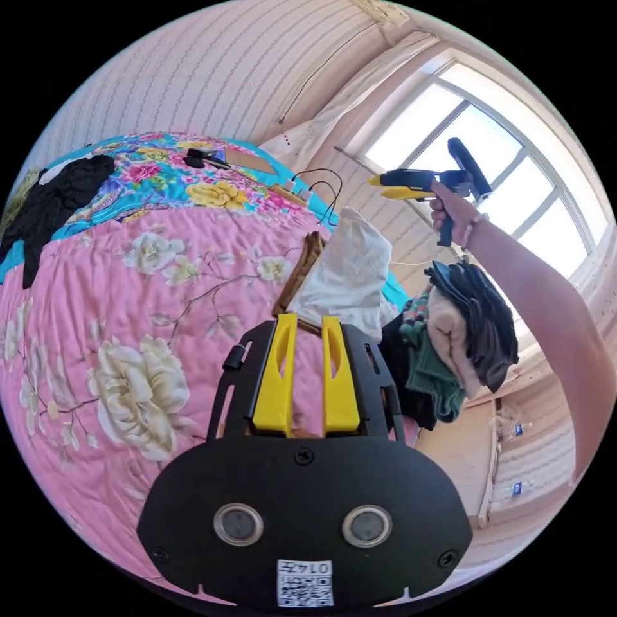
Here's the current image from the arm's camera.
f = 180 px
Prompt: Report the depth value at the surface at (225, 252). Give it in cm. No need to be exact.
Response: 42

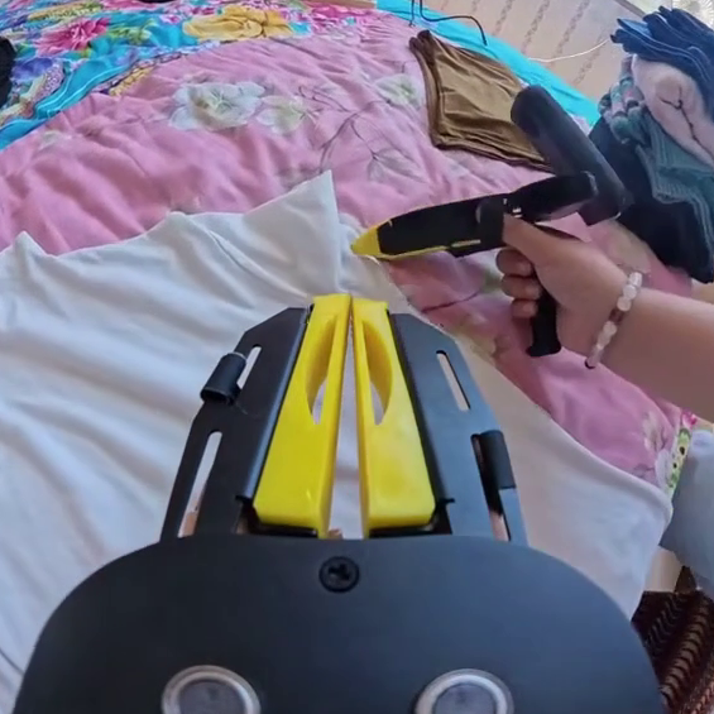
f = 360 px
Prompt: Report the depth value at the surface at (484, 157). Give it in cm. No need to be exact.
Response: 48

